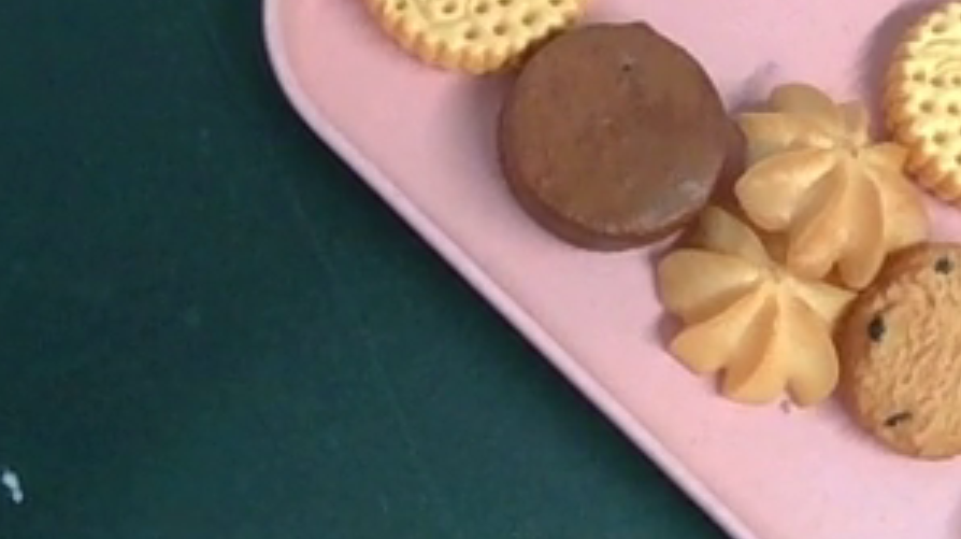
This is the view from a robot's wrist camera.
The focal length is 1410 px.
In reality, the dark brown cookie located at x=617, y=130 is forty-four millimetres wide.
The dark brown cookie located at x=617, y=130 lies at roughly two hundred sixty-eight millimetres from the camera.
